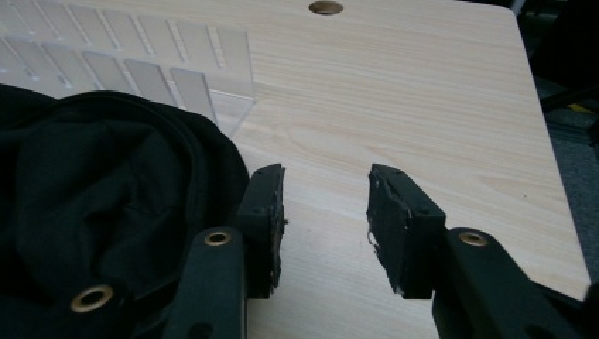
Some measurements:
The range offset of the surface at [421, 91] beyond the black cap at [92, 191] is 5.8 in.
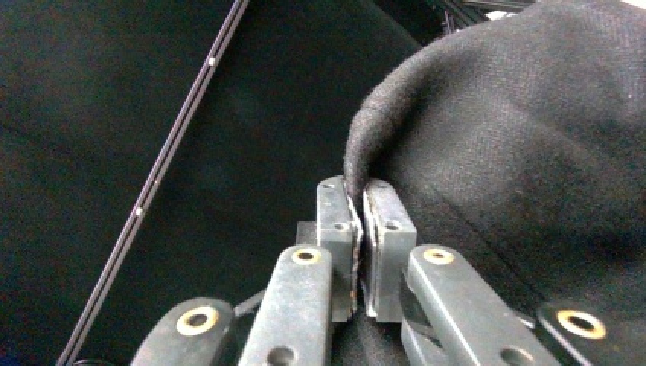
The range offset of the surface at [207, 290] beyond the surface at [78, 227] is 7.0 in.
